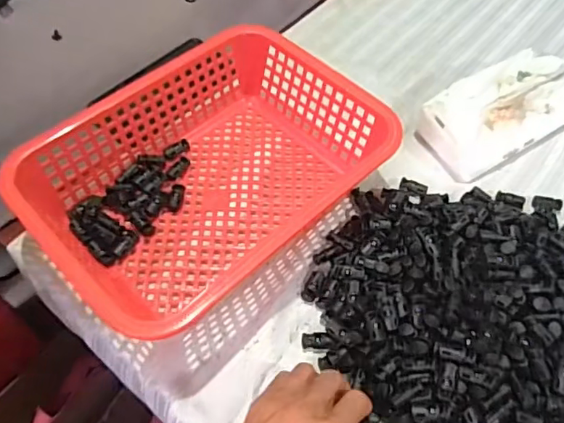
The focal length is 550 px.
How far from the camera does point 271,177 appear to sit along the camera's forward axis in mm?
544

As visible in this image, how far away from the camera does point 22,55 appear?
24.70 inches

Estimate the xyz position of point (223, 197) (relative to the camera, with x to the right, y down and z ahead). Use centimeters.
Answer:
(-5.7, -1.3, 53.0)

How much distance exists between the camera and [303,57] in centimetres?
53.5

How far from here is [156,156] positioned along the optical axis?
54.6cm

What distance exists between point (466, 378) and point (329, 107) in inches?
10.83

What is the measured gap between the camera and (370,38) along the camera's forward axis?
67.5 centimetres

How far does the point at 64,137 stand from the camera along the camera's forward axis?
1.549ft

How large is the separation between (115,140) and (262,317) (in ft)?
0.699

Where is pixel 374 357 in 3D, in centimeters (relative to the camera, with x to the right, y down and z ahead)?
(7.2, 11.3, 43.0)

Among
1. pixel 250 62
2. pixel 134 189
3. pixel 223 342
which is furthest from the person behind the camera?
pixel 250 62

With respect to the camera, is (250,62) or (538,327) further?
(250,62)

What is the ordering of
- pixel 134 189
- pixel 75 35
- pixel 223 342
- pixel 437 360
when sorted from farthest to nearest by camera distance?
pixel 75 35 → pixel 134 189 → pixel 223 342 → pixel 437 360

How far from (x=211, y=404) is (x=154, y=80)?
0.955 ft

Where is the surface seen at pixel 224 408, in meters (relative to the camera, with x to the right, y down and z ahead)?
(-0.044, 0.152, 0.427)

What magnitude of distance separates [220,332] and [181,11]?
42.7cm

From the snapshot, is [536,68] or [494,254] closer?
[494,254]

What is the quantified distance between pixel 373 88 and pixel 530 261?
0.265 meters

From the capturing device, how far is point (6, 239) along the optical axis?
505mm

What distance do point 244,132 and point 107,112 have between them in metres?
0.145

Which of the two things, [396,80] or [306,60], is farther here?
[396,80]

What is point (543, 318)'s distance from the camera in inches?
16.70

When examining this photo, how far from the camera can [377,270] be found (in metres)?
0.462
